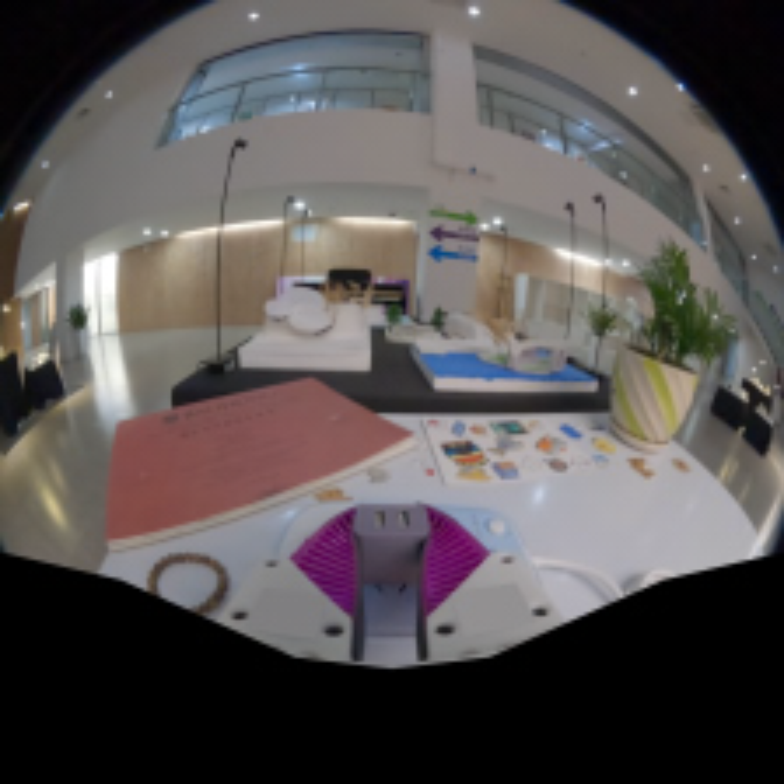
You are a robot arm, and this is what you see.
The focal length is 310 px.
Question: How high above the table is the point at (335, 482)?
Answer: 0 millimetres

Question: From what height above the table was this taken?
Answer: 200 millimetres

